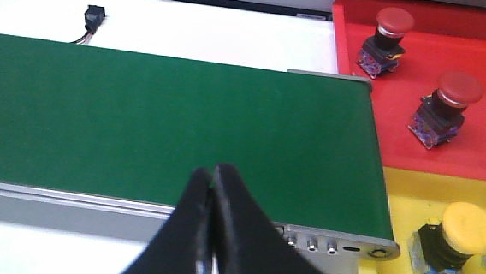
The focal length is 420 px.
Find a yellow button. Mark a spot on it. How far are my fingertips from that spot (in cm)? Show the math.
Where the fingertips would meet: at (220, 199), depth ~ 11.7 cm
Yellow button: at (464, 218), depth ~ 29.8 cm
Ahead = object depth - fingertip depth = 29.8 - 11.7 = 18.1 cm
Right of the fingertips ~ 17.6 cm
Down from the fingertips ~ 6.2 cm
Distance = sqrt(ahead**2 + right**2 + down**2) = sqrt(18.1**2 + 17.6**2 + 6.2**2) = 26.0 cm
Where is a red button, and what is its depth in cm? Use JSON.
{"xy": [394, 19], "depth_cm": 44.1}
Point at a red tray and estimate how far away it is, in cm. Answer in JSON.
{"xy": [447, 40], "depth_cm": 53.9}
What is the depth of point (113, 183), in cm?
30.9
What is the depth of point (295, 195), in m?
0.312
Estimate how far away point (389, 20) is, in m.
0.441
